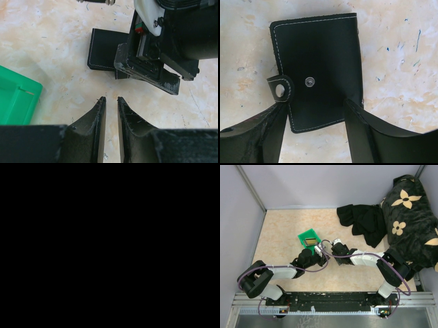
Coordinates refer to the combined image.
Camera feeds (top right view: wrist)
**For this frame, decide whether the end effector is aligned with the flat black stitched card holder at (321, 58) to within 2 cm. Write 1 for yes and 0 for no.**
0

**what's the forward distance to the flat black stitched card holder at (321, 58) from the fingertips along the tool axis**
about 20 mm

